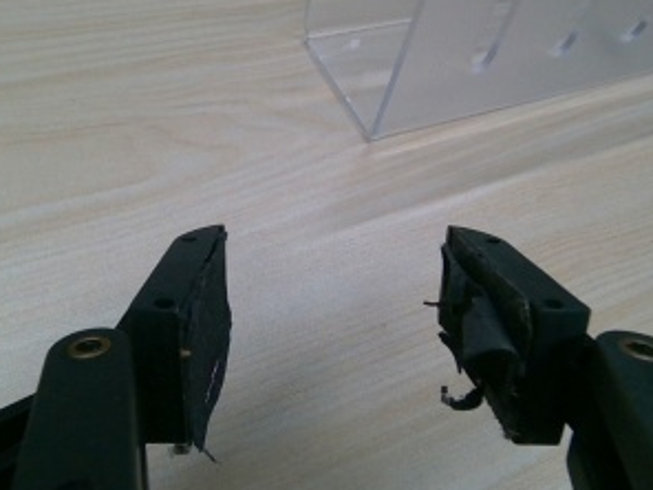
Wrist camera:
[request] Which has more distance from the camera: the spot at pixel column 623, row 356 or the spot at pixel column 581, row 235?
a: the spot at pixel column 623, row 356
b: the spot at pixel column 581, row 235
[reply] b
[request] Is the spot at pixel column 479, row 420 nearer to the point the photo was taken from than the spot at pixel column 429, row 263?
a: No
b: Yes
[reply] b
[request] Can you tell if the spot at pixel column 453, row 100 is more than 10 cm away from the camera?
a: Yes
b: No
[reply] a
